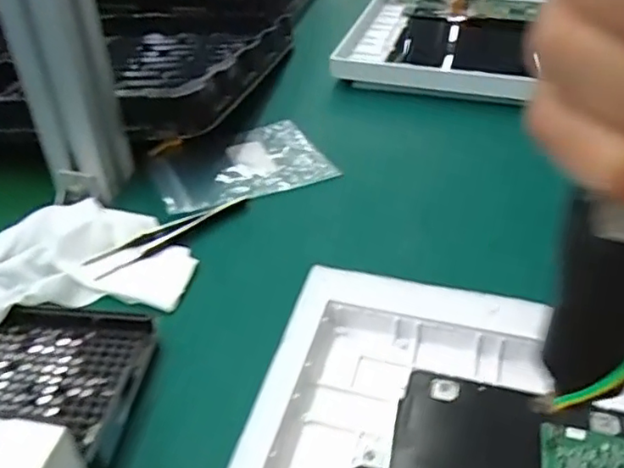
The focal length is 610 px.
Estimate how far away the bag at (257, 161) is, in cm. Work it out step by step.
Edges: (154, 185), (317, 149)
Actual span across the view ≈ 12.9 cm
Span in the image = sqrt((317 - 154)^2 + (185 - 149)^2) = 167 px
Distance = focal length * actual span / span in the image = 610 * 12.9 / 167 = 47.1 cm
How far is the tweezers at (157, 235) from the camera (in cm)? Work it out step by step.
Edges: (83, 265), (248, 196)
Actual span across the view ≈ 11.7 cm
Span in the image = sqrt((248 - 83)^2 + (265 - 196)^2) = 179 px
Distance = focal length * actual span / span in the image = 610 * 11.7 / 179 = 39.9 cm
